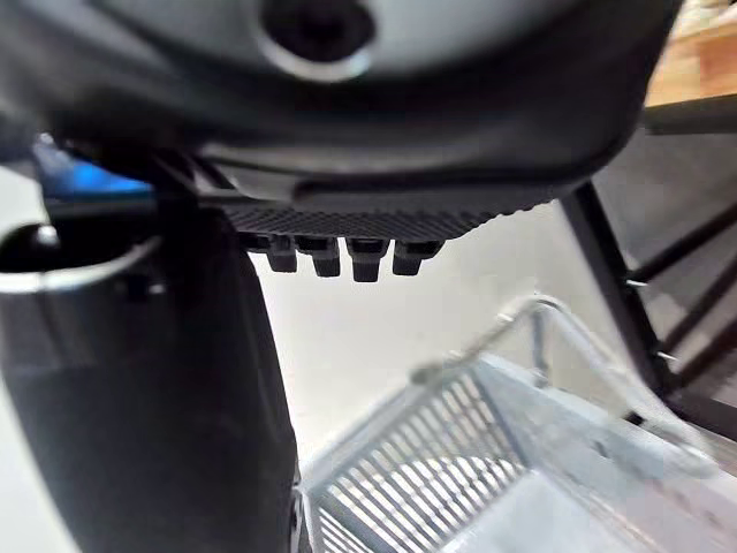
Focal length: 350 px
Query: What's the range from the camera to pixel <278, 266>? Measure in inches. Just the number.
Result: 5.6
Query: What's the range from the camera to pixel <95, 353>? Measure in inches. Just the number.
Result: 2.0
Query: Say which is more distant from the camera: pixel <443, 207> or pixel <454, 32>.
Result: pixel <443, 207>
